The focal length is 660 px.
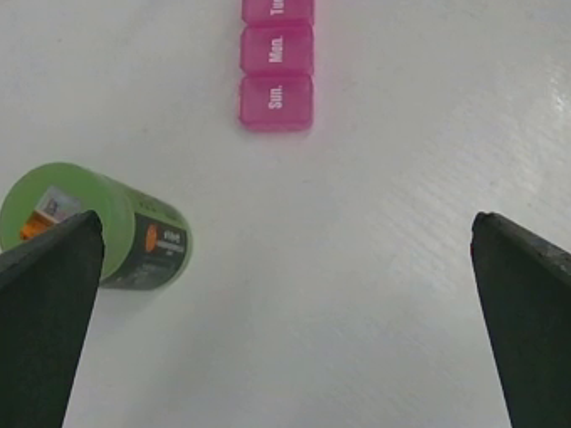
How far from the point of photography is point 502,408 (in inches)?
12.72

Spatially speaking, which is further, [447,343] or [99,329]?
[99,329]

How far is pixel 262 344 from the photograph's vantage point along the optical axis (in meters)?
0.347

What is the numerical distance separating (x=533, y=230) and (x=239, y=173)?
156 mm

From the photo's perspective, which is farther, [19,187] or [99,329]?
[99,329]

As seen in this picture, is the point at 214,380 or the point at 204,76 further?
the point at 204,76

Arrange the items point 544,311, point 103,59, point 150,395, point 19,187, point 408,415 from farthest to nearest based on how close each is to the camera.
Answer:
point 103,59
point 150,395
point 408,415
point 19,187
point 544,311

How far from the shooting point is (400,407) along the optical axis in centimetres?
33.1

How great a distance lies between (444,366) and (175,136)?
0.188m

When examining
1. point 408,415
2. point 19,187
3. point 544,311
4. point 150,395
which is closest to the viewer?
point 544,311

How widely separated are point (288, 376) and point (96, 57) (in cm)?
21.4

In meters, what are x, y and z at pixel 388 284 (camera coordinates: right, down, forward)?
(0.053, 0.035, 0.340)

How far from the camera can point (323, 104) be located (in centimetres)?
36.0

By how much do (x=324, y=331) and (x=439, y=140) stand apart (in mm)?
116

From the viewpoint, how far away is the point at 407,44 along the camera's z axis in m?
0.356

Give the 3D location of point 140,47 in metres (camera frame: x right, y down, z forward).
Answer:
(-0.086, -0.098, 0.384)

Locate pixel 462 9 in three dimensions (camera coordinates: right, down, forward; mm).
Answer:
(98, -113, 353)

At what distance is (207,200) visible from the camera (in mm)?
363

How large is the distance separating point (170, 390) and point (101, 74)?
18.3 centimetres

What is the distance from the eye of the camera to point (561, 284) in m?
0.101

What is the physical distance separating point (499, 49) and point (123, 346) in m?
0.257

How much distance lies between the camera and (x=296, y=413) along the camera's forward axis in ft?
1.115

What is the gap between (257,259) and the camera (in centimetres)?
35.4
